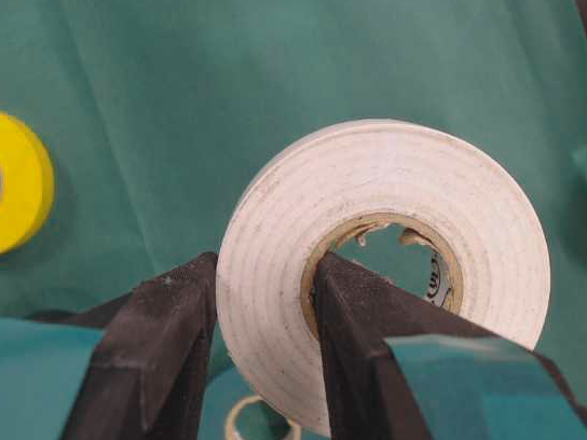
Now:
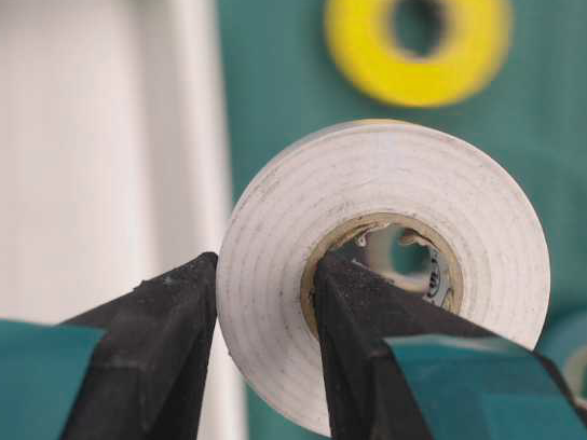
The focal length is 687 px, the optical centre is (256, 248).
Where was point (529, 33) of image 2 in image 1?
[79, 143]
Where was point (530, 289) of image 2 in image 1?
moved
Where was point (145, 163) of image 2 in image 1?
out of view
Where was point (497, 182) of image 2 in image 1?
moved
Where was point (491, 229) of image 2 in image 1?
moved
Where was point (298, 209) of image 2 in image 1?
moved
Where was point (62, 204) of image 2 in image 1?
out of view
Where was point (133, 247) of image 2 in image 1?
out of view
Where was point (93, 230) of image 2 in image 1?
out of view
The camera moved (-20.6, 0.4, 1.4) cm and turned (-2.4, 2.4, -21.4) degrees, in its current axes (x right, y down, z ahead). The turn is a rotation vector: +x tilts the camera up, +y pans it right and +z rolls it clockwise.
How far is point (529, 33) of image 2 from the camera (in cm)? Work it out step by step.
Same point in image 1: (79, 143)
Lens distortion: small
With the camera's turn undone = (79, 143) rotated by (2.4, -2.4, 21.4) degrees = (104, 49)
Disparity in x = 104 − 529 = -425 px
Pixels from centre = 104 − 256 = -152 px
Depth = (focal length × move right − pixels from centre × move ahead) / disparity = (687 × (-20.6) − (-152) × 1.4) / (-425) = (-14152.2 − (-212.8)) / (-425) = -13939.4 / (-425) = 32.8 cm
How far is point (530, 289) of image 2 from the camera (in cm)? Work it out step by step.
Same point in image 1: it moved, so can't triangulate
Depth by eye ≈ 14.7 cm
